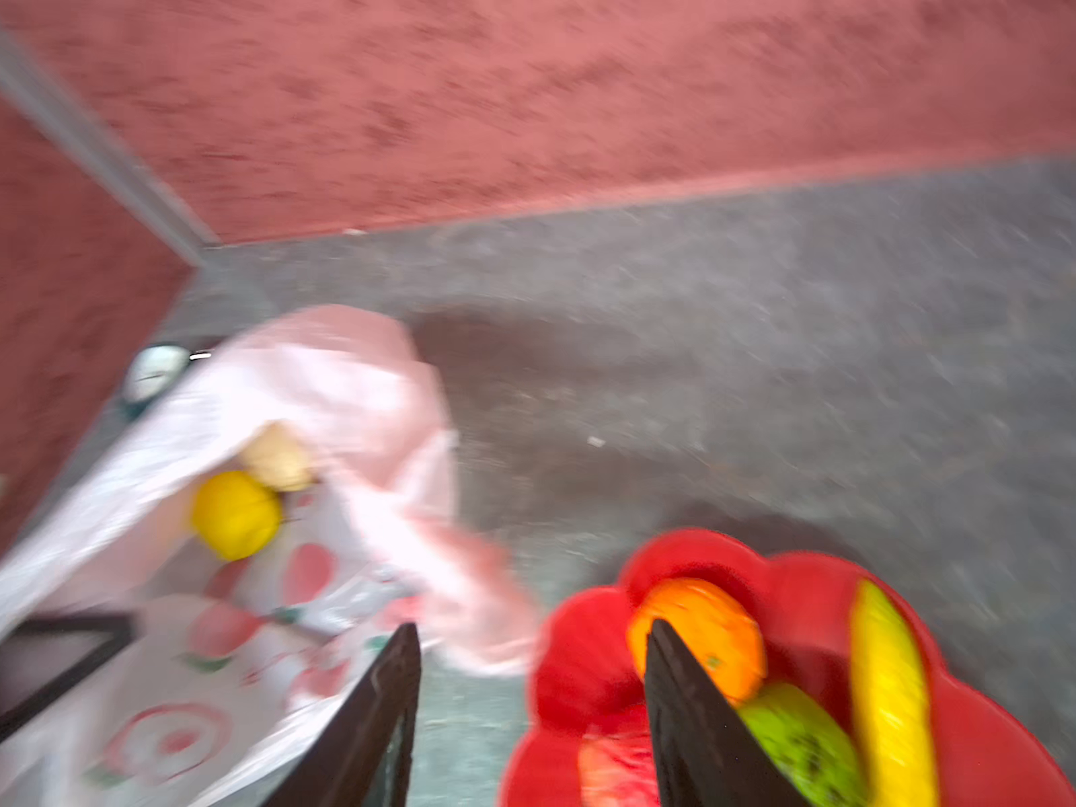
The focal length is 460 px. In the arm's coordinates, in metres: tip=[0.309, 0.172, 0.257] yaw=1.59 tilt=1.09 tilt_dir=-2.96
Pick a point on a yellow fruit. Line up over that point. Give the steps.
Yellow fruit: at (890, 679)
Where the gripper would land: (635, 697)
Error right in the picture ≈ 0.128 m
Error up in the picture ≈ 0.003 m
Picture right, in the arm's axes = (cos(yaw), sin(yaw)) = (cos(1.59), sin(1.59)) = (-0.019, 1.000)
Picture up, in the arm's axes = (-sin(yaw), cos(yaw)) = (-1.000, -0.019)
Move = error right × picture right + error up × picture up = 0.128 × (-0.019, 1.000) + 0.003 × (-1.000, -0.019) = (-0.005, 0.128) m
New position = tip + move = (0.309, 0.172) + (-0.005, 0.128) = (0.304, 0.300) m
Distance to move = √((-0.005)² + 0.128²) = 0.128 m
Lined up already (within 0.02 m)? 0.128 ≥ 0.02, so no
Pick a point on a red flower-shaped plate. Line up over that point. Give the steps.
Red flower-shaped plate: at (997, 769)
Where the gripper would land: (635, 697)
Error right in the picture ≈ 0.163 m
Error up in the picture ≈ -0.030 m
Picture right, in the arm's axes = (cos(yaw), sin(yaw)) = (cos(1.59), sin(1.59)) = (-0.019, 1.000)
Picture up, in the arm's axes = (-sin(yaw), cos(yaw)) = (-1.000, -0.019)
Move = error right × picture right + error up × picture up = 0.163 × (-0.019, 1.000) + (-0.030) × (-1.000, -0.019) = (0.027, 0.164) m
New position = tip + move = (0.309, 0.172) + (0.027, 0.164) = (0.336, 0.336) m
Distance to move = √(0.027² + 0.164²) = 0.166 m
Lined up already (within 0.02 m)? 0.166 ≥ 0.02, so no
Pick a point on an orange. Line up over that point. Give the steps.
Orange: at (710, 620)
Where the gripper would land: (635, 697)
Error right in the picture ≈ 0.051 m
Error up in the picture ≈ 0.030 m
Picture right, in the arm's axes = (cos(yaw), sin(yaw)) = (cos(1.59), sin(1.59)) = (-0.019, 1.000)
Picture up, in the arm's axes = (-sin(yaw), cos(yaw)) = (-1.000, -0.019)
Move = error right × picture right + error up × picture up = 0.051 × (-0.019, 1.000) + 0.030 × (-1.000, -0.019) = (-0.031, 0.050) m
New position = tip + move = (0.309, 0.172) + (-0.031, 0.050) = (0.278, 0.222) m
Distance to move = √((-0.031)² + 0.050²) = 0.059 m
Lined up already (within 0.02 m)? 0.059 ≥ 0.02, so no
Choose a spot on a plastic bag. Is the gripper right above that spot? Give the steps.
Plastic bag: at (325, 371)
Where the gripper would land: (635, 697)
Error right in the picture ≈ -0.132 m
Error up in the picture ≈ 0.142 m
Picture right, in the arm's axes = (cos(yaw), sin(yaw)) = (cos(1.59), sin(1.59)) = (-0.019, 1.000)
Picture up, in the arm's axes = (-sin(yaw), cos(yaw)) = (-1.000, -0.019)
Move = error right × picture right + error up × picture up = -0.132 × (-0.019, 1.000) + 0.142 × (-1.000, -0.019) = (-0.139, -0.135) m
New position = tip + move = (0.309, 0.172) + (-0.139, -0.135) = (0.170, 0.037) m
Distance to move = √((-0.139)² + (-0.135)²) = 0.194 m
Lined up (within 0.02 m)? 0.194 ≥ 0.02, so no
